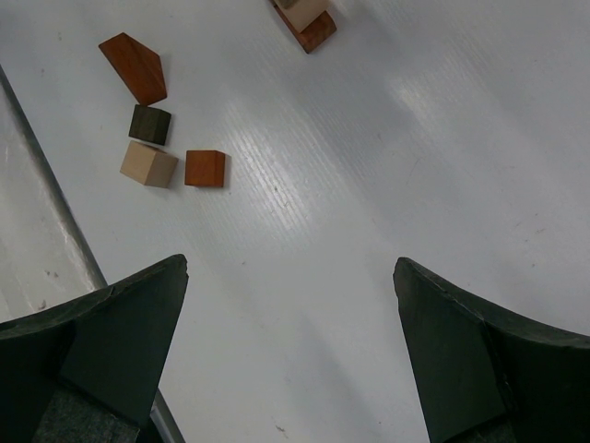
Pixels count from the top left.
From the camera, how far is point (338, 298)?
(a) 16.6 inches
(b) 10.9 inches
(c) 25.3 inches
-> b
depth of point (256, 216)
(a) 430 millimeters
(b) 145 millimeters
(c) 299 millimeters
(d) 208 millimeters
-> c
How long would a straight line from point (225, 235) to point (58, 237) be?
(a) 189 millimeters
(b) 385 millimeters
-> a
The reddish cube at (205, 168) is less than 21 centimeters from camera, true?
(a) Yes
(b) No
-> b
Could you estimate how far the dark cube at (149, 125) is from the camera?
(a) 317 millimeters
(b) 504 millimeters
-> a
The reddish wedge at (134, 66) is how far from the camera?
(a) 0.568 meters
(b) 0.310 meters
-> b
